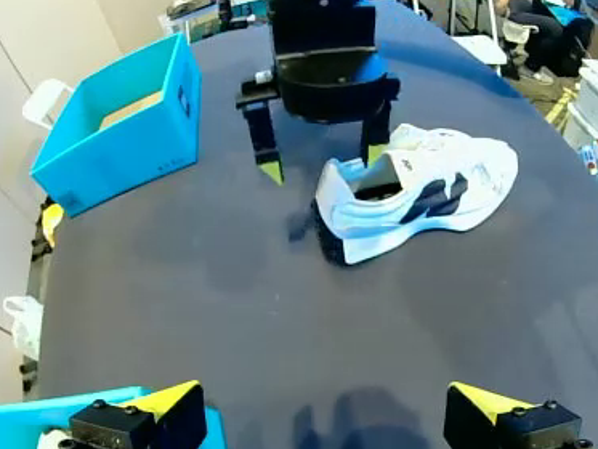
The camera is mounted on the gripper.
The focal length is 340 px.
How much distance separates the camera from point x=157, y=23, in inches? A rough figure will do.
Roughly 86 in from the viewpoint.

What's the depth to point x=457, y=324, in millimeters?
It's 330 mm away.

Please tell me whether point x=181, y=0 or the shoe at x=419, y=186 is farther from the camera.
Point x=181, y=0 is the farther one.

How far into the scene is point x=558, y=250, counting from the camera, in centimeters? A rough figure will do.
Estimated at 35 cm.

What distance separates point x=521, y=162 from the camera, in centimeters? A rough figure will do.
Looks like 45 cm.

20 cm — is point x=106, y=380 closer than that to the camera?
No

